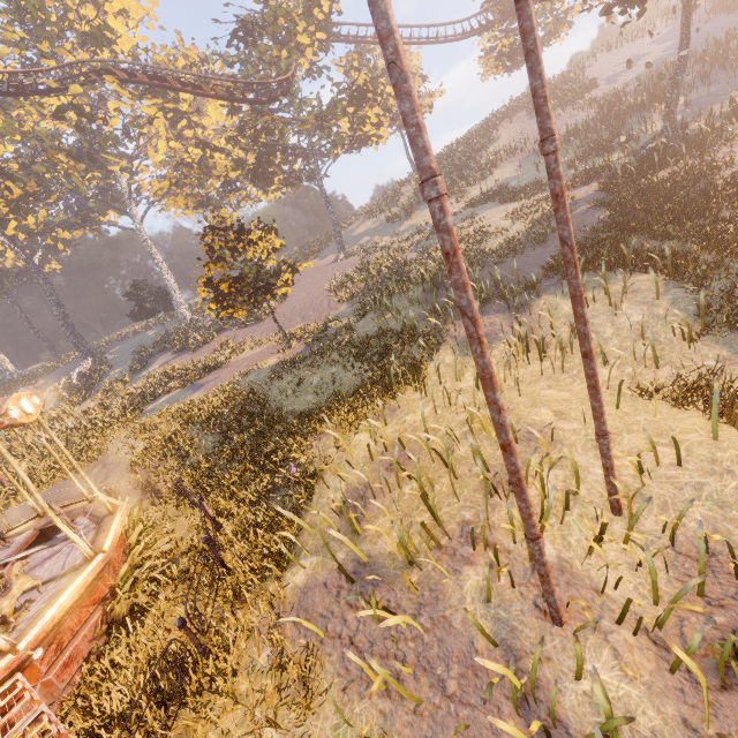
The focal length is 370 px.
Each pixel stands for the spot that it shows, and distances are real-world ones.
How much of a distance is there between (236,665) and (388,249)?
25.5 meters

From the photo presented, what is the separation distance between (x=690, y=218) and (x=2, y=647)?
830 inches

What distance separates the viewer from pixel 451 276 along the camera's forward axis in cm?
327

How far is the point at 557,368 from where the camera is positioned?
420 inches

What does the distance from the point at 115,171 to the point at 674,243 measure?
4670cm

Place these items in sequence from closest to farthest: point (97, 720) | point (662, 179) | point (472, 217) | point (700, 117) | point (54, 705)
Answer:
point (97, 720) < point (54, 705) < point (662, 179) < point (700, 117) < point (472, 217)

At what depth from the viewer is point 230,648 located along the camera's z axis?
6633 mm

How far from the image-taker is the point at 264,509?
10.2 meters

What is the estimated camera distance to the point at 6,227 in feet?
119

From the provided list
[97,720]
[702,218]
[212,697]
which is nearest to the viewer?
[212,697]

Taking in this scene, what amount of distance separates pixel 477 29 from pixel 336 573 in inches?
1826

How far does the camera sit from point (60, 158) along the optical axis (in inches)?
1245

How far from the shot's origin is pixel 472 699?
4.58 m

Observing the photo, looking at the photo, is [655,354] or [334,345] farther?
[334,345]

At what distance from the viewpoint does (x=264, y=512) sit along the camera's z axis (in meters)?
9.84

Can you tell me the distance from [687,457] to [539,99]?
597 cm

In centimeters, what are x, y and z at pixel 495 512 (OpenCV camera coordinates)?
(220, 251, 644)

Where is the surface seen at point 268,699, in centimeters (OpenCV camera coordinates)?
(-153, 500, 559)

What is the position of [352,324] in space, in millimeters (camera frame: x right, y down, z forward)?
(-868, -2305, 19156)

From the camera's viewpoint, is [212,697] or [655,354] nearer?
[212,697]

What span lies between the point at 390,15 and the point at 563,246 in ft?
10.0

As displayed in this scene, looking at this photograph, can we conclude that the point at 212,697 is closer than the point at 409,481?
Yes

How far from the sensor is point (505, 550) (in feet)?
18.8
